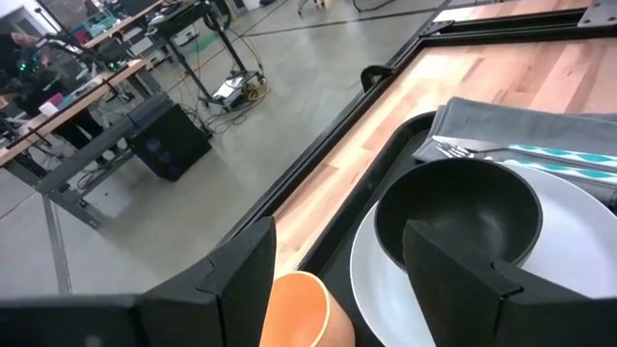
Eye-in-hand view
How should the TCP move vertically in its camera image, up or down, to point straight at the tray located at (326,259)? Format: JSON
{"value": "down"}
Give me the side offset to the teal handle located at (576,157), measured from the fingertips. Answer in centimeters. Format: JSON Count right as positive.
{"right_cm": 29.5}
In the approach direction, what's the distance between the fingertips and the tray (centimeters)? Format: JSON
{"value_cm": 26.0}
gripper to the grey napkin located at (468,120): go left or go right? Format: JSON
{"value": "right"}
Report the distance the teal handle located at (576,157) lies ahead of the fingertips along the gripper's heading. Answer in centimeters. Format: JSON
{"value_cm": 24.6}
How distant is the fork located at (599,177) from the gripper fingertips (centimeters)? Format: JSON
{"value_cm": 36.9}
